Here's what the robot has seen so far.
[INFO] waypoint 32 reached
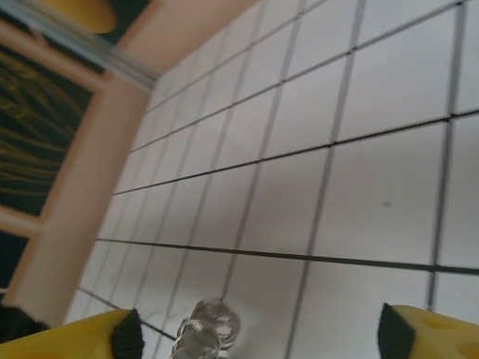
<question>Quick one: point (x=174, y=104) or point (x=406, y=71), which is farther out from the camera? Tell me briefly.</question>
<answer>Point (x=174, y=104) is the farther one.</answer>
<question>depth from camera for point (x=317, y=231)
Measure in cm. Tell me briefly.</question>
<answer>It's about 29.1 cm away.</answer>
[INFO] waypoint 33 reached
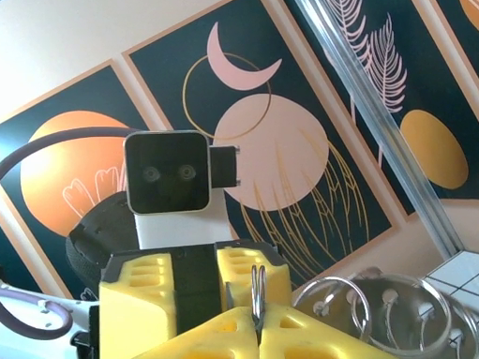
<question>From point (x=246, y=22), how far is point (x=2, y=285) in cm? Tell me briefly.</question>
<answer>Somewhere around 66.6 cm.</answer>
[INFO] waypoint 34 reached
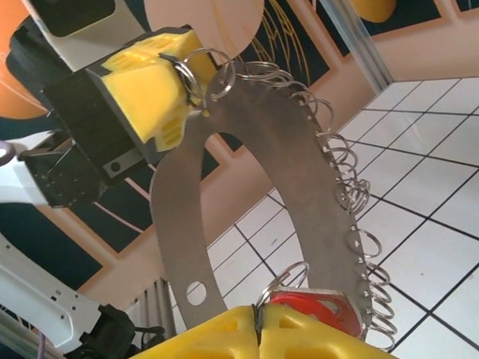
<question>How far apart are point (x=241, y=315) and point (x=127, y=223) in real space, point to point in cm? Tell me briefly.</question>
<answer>~79.3 cm</answer>
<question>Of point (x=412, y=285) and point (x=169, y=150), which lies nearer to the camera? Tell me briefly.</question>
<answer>It looks like point (x=169, y=150) is nearer.</answer>
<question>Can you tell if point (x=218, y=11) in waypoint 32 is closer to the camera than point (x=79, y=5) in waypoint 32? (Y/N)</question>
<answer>Y</answer>
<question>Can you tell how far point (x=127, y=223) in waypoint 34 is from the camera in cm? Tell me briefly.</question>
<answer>83.1 cm or so.</answer>
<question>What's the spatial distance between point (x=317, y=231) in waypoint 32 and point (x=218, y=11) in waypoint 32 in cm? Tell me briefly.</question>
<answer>My estimate is 51.3 cm.</answer>
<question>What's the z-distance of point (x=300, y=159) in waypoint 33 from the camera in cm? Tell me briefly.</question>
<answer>Roughly 80.9 cm.</answer>
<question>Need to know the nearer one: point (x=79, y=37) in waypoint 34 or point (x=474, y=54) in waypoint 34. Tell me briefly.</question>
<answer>Pretty sure it's point (x=79, y=37) in waypoint 34.</answer>
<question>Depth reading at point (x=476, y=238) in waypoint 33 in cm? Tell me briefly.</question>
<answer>Close to 73.7 cm.</answer>
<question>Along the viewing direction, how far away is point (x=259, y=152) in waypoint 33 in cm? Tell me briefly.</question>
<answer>Approximately 80.1 cm.</answer>
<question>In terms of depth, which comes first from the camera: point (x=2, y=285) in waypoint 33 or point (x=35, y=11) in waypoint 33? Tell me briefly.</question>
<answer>The nearer one is point (x=2, y=285) in waypoint 33.</answer>
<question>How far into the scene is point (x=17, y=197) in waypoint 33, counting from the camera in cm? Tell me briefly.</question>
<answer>The depth is 74.5 cm.</answer>
